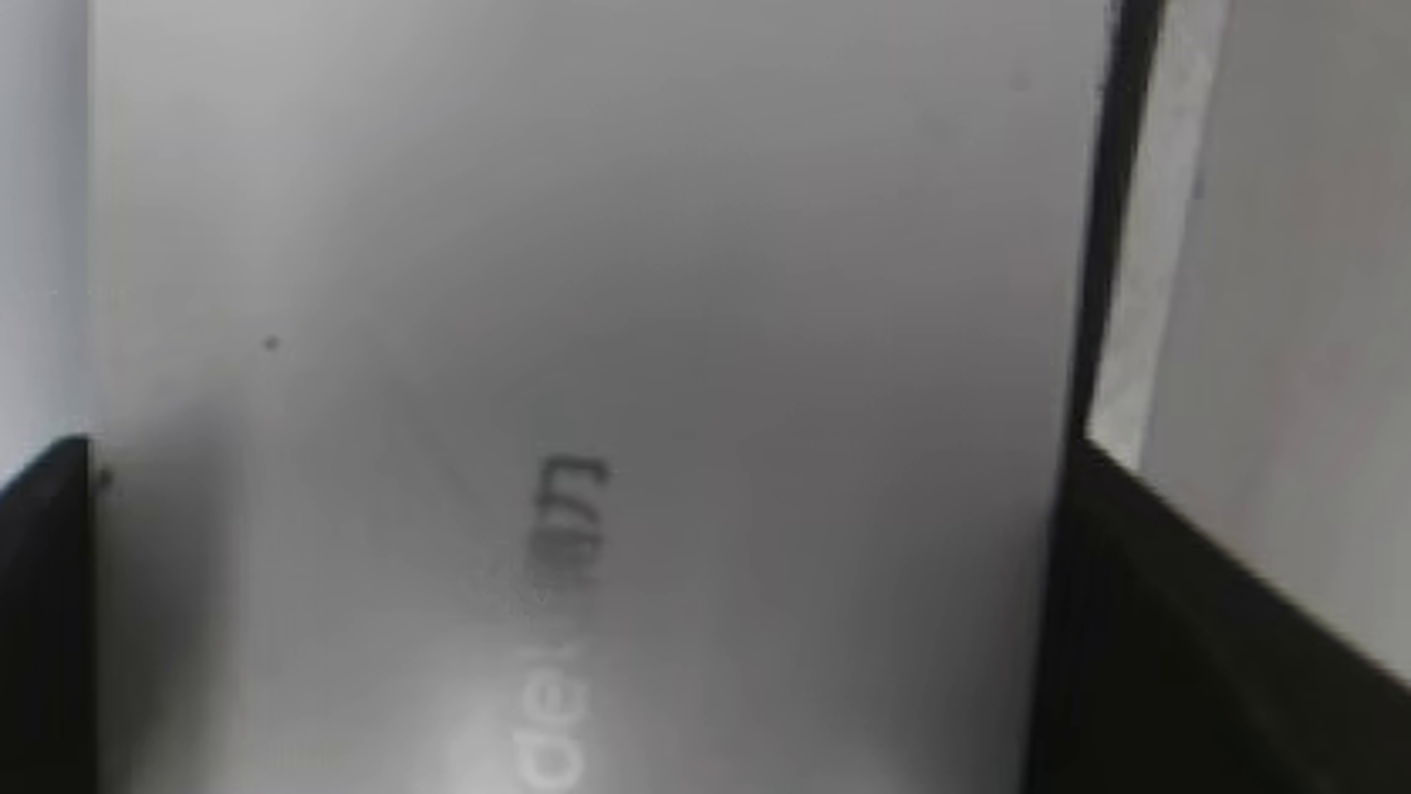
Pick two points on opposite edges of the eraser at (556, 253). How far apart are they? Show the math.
Actual span ≈ 5.9 cm
Opposite edges: (91, 252), (1080, 255)
Span in pixels = √((1080 - 91)² + (255 - 252)²) = 989 px
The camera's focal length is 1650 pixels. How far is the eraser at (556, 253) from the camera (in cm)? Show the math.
Distance from the camera = focal length × actual span / span in pixels = 1650 × 5.9 / 989 = 9.8 cm
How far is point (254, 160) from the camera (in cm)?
9.8
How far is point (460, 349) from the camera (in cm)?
9.9
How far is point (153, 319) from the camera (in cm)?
10.0
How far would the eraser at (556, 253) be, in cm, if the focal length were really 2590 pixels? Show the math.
Distance from the camera = focal length × actual span / span in pixels = 2590 × 5.9 / 989 = 15.5 cm
